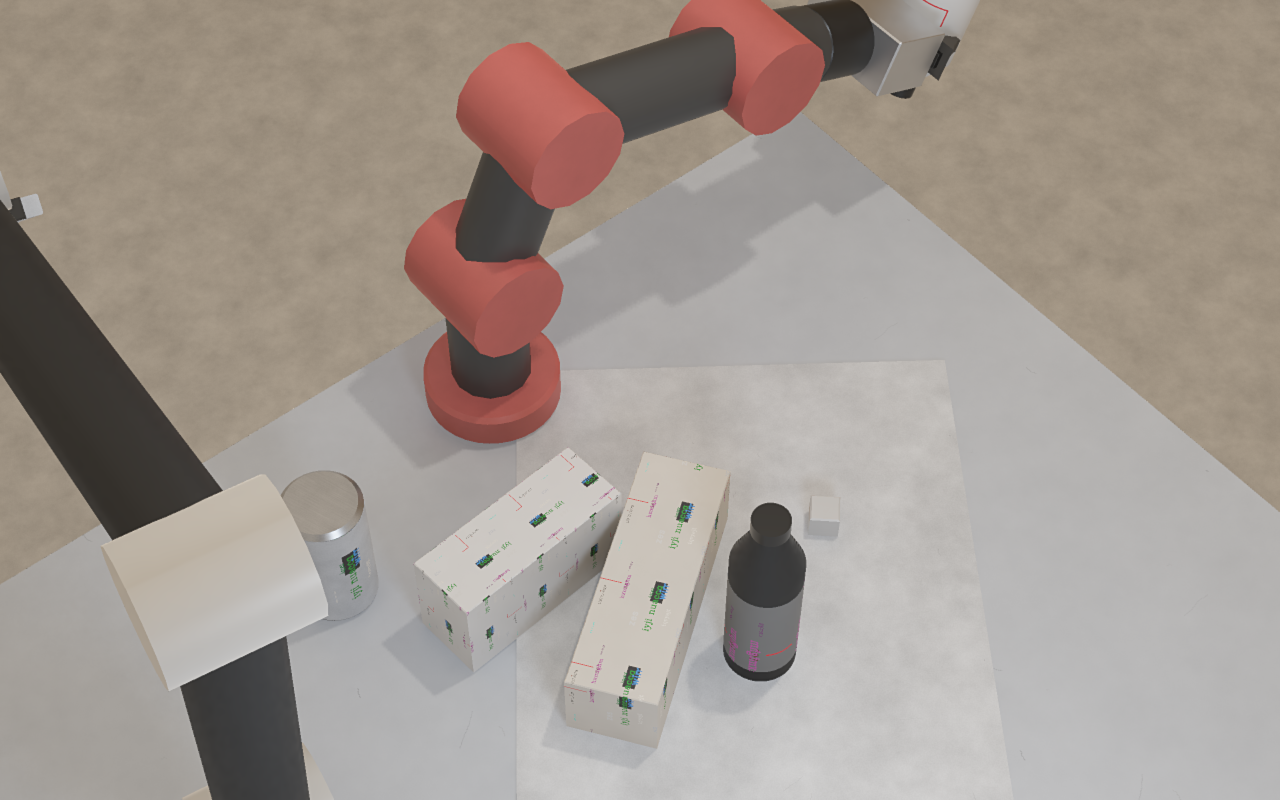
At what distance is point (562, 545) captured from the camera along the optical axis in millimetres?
1626

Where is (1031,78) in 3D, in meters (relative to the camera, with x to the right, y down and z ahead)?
(0.625, -0.513, 3.365)

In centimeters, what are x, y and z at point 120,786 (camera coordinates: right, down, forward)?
(-39.3, 29.2, 159.3)

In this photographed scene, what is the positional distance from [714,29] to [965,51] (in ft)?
5.893

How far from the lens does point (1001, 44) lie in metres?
3.412

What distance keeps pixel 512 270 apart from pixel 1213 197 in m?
1.856

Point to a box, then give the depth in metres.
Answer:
(518, 558), 1.609 metres

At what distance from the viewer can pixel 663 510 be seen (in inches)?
65.34

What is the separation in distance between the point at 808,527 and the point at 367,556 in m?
0.361

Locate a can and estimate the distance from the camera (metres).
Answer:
(336, 539), 1.588 metres

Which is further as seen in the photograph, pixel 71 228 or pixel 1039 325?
pixel 71 228

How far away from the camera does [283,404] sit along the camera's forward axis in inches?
116.93

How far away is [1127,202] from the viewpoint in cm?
320.4

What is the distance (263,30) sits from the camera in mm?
3430

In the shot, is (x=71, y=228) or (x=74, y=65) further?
(x=74, y=65)

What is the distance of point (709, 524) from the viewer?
5.419 feet

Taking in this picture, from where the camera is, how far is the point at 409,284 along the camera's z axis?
3.104 metres

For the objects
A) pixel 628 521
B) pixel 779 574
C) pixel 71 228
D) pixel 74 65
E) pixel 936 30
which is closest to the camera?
pixel 779 574

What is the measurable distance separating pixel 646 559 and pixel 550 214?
10.97 inches
